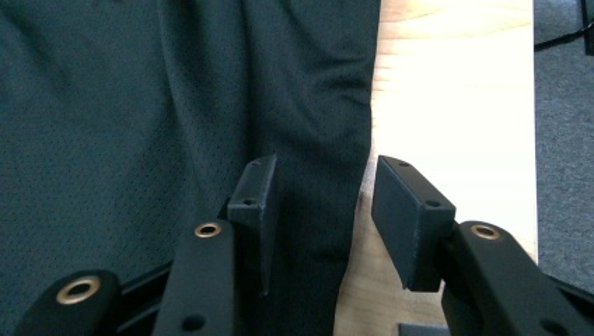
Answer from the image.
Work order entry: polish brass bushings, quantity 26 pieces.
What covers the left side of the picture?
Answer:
A dark piece of fabric
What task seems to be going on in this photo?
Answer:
Handling or folding cloth
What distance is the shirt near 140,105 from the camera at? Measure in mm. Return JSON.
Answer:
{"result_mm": 146}
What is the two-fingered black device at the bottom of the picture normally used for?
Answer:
It is normally used for gripping and picking up objects.
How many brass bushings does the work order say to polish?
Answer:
The work order says to polish 26 pieces.
